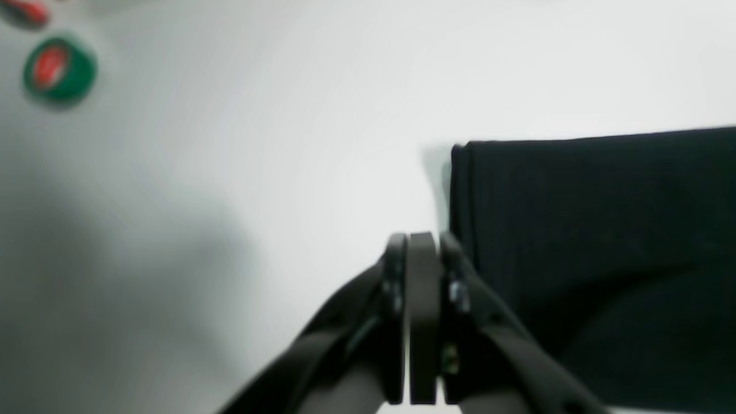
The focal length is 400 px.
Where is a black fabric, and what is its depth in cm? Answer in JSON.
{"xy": [671, 247], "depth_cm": 22.7}
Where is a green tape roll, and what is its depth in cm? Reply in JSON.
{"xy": [61, 65], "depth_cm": 28.4}
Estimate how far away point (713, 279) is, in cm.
22.1
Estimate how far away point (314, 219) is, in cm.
26.2
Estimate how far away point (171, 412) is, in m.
0.253
